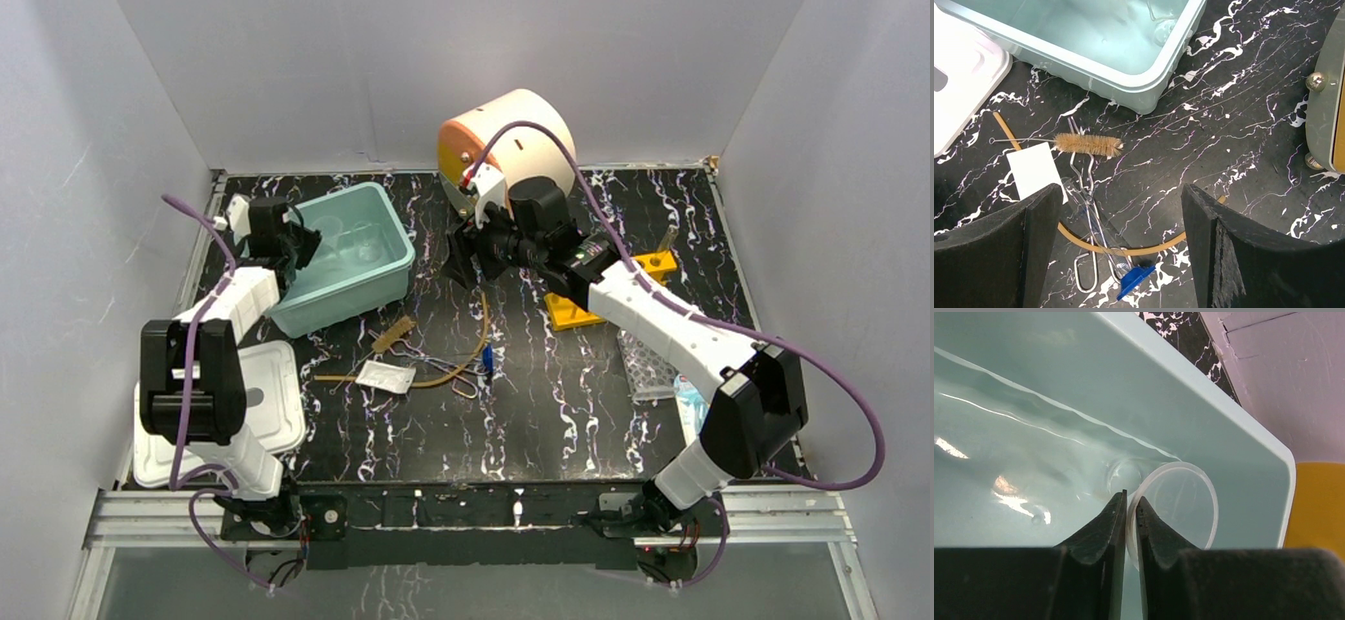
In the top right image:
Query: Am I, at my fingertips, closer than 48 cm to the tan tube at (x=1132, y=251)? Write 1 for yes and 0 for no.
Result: 1
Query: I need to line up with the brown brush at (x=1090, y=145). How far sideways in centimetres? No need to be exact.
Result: 5 to the left
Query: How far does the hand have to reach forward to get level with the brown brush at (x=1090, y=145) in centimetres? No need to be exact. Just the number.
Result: 17
